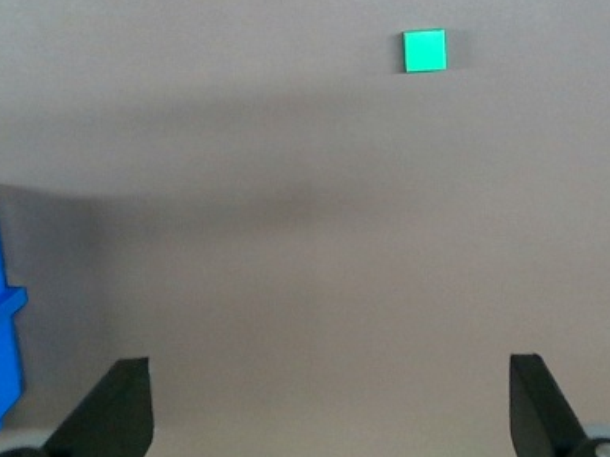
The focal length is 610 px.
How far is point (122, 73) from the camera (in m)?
0.578
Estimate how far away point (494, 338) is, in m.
0.627
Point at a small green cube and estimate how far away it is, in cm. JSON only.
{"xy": [424, 46], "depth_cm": 54.1}
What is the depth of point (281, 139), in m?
0.588
